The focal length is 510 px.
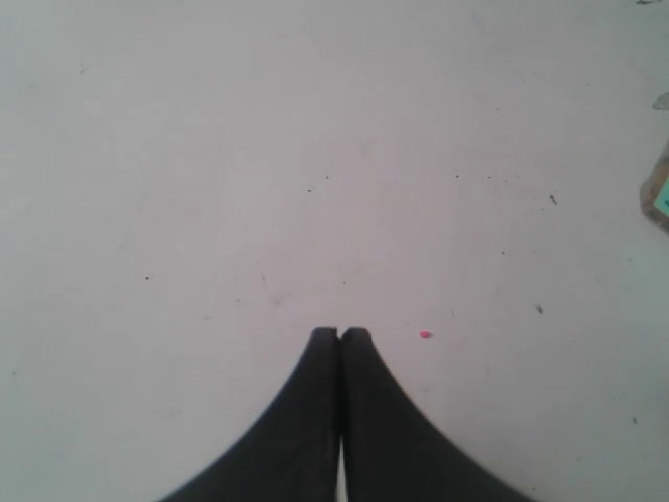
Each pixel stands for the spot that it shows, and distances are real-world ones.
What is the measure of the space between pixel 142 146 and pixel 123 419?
0.639 ft

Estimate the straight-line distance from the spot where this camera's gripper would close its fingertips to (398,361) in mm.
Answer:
128

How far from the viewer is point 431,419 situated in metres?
0.223

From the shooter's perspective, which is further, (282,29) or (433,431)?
(282,29)

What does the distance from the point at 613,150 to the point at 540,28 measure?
145 millimetres

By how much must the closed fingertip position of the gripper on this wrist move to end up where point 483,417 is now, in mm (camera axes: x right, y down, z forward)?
(62, 49, 101)

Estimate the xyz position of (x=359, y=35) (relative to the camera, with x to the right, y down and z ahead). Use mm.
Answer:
(22, -161, 432)

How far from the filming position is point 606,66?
1.219 feet

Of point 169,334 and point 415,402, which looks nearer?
point 415,402

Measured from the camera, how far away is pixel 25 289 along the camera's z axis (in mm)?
292

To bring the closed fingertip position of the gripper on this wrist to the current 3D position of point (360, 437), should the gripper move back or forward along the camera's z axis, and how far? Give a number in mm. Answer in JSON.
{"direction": "back", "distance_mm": 45}

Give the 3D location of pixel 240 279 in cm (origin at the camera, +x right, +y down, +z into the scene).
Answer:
(-5.0, 2.8, 28.0)

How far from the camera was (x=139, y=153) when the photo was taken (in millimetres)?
359

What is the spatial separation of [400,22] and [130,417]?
0.361m

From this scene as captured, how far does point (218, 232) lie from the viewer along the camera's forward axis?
303 mm

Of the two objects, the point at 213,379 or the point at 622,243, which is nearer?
the point at 213,379

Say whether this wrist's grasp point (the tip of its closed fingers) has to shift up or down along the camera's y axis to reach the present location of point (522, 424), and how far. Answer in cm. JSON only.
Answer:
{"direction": "down", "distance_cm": 5.0}

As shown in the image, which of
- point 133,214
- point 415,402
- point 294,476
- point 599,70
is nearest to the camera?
point 294,476

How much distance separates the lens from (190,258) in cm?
29.2

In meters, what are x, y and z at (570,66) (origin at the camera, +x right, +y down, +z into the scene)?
(0.171, -0.117, 0.376)

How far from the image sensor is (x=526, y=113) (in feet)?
1.135

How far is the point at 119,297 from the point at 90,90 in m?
0.216

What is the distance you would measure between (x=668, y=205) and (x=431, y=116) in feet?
0.492

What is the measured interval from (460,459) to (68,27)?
544 mm

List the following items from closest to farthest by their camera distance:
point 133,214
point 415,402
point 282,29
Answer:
1. point 415,402
2. point 133,214
3. point 282,29

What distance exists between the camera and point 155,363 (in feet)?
0.831

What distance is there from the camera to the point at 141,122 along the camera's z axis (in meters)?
0.381
